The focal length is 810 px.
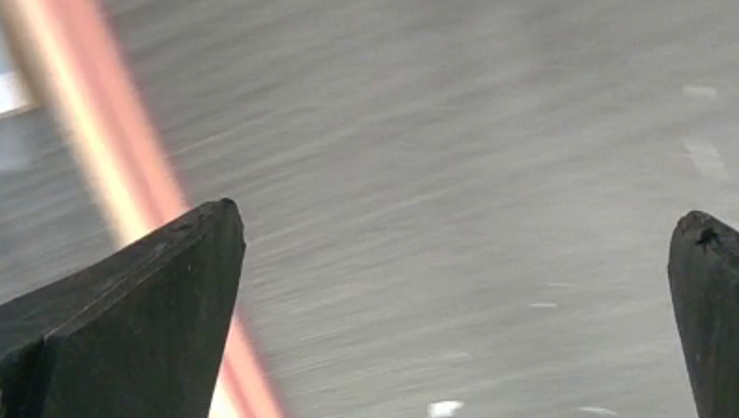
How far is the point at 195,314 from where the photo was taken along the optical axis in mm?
132

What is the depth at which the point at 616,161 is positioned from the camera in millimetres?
284

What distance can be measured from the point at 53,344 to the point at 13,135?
1.020 ft

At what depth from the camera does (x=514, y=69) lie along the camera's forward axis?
284mm

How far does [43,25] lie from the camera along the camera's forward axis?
33.8 cm

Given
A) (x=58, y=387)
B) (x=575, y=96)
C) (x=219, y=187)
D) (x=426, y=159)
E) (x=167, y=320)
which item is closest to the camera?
(x=58, y=387)

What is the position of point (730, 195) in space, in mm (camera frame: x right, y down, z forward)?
(128, -5, 274)

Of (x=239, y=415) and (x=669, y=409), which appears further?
(x=239, y=415)

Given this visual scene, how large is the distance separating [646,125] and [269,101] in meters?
0.145

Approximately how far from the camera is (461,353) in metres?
0.336

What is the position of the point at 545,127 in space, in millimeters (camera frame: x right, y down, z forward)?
(65, -30, 288)

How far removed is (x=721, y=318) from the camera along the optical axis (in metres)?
0.115

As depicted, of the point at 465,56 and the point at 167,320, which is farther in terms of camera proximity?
the point at 465,56

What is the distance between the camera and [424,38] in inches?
11.45

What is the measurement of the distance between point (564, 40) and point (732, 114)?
0.208 ft

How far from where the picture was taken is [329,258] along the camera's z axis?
34.1 cm

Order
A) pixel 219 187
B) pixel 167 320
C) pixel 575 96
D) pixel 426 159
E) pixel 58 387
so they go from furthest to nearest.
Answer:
pixel 219 187 > pixel 426 159 > pixel 575 96 > pixel 167 320 > pixel 58 387

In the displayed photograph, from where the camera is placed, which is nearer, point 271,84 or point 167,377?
point 167,377

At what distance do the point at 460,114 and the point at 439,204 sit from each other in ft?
0.124

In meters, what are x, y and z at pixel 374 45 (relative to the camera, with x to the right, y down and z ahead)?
(0.002, -0.061, 0.299)

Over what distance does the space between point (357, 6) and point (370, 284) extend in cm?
11.4

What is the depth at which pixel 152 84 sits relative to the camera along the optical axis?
1.111ft

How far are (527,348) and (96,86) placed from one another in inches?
8.15
